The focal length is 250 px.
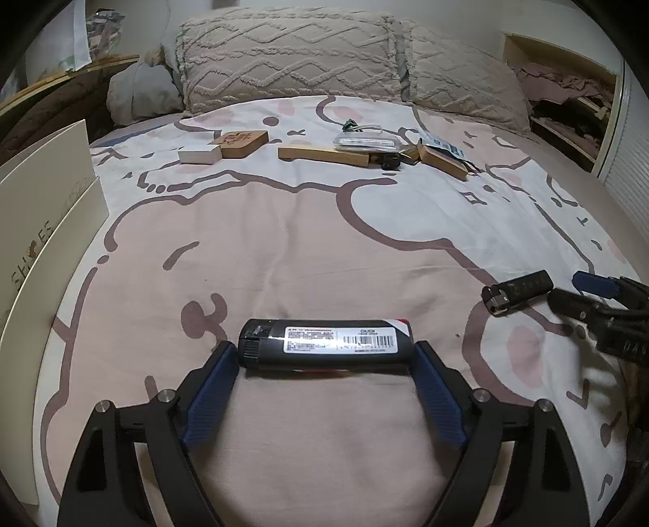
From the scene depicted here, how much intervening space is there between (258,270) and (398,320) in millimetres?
83

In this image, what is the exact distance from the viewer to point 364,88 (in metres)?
0.579

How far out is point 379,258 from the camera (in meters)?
0.150

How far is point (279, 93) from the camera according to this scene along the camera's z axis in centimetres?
54.7

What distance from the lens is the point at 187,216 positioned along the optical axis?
7.21 inches

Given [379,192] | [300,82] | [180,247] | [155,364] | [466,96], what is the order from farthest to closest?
1. [466,96]
2. [300,82]
3. [379,192]
4. [180,247]
5. [155,364]

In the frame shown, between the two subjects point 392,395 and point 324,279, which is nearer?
point 392,395

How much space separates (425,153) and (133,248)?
314 mm

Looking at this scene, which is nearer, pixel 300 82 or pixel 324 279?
pixel 324 279

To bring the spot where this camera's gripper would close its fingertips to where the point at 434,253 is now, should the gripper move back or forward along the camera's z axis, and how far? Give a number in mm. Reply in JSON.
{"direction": "forward", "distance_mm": 23}

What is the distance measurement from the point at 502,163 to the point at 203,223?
46.6 centimetres

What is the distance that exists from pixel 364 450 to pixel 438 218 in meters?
0.171

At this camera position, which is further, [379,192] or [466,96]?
[466,96]

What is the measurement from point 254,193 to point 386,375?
17.5 cm

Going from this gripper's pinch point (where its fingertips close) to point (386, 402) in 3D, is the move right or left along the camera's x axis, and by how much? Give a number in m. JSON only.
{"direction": "right", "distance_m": 0.028}

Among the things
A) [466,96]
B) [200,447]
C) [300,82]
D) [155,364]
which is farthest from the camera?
[466,96]

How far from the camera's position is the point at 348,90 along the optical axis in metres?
0.572

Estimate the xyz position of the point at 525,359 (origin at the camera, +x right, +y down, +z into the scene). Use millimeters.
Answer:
(117, 46, 102)

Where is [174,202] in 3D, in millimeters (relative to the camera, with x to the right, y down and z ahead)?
(-139, -71, 199)

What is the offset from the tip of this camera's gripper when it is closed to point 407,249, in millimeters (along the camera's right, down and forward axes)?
(56, -54, 25)

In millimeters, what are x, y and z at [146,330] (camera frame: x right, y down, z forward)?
(-98, 29, 112)

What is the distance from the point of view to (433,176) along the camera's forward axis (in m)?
0.235

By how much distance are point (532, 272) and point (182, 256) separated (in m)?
0.264

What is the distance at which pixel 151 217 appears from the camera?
185mm

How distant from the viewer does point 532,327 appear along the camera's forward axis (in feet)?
0.381

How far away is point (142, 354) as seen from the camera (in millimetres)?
103

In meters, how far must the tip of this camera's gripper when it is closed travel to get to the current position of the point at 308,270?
0.042
